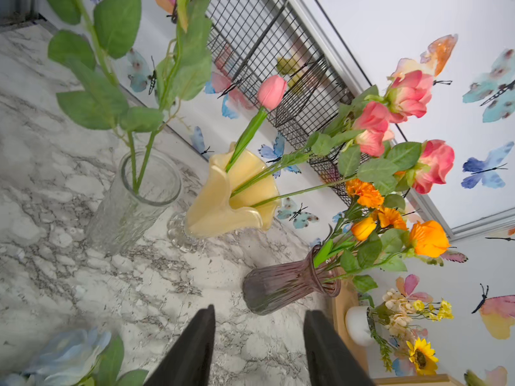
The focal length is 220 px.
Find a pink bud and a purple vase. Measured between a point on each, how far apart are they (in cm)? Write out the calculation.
Pink bud: at (269, 95), depth ≈ 30.6 cm
Purple vase: at (276, 286), depth ≈ 45.2 cm
Gap across the image ≈ 30.9 cm
Depth gap = 45.2 − 30.6 = 14.6 cm
Straight-line distance = √(gap across the image² + depth gap²) = √(30.9² + 14.6²) = 34.2 cm
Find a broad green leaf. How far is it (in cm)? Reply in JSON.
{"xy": [117, 13], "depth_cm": 15.8}
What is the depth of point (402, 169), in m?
0.365
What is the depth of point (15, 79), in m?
0.382
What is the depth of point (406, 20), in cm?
39.9
